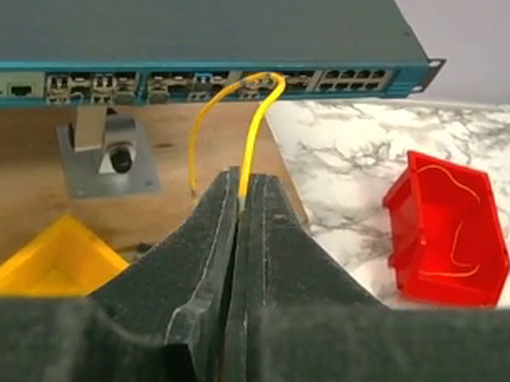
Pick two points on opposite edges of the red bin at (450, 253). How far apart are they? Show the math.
Real span ≈ 13.1 cm
Edges: (393, 235), (498, 223)
Apparent span = √((498 − 393)² + (235 − 223)²) = 106 px
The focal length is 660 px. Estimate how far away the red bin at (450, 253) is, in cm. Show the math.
Distance from the camera = focal length × real span ÷ apparent span = 660 × 13.1 ÷ 106 = 81.6 cm
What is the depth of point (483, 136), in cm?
104.3
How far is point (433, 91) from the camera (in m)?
1.05
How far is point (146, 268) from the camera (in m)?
0.09
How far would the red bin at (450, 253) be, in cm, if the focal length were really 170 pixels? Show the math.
Distance from the camera = focal length × real span ÷ apparent span = 170 × 13.1 ÷ 106 = 21.0 cm
